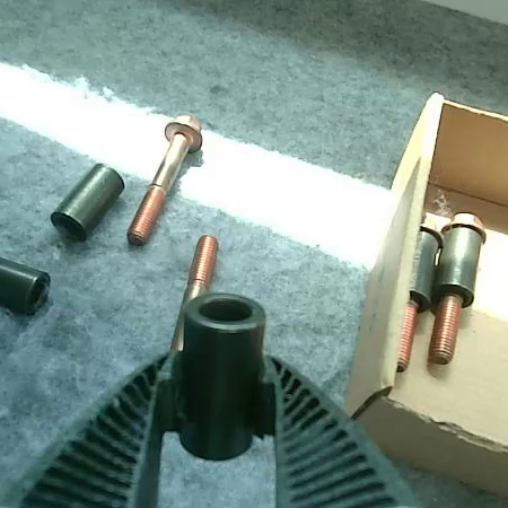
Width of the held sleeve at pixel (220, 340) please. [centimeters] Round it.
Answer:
2 centimeters
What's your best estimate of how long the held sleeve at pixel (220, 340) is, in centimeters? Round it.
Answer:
4 centimeters
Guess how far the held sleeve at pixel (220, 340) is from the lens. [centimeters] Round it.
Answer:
11 centimeters
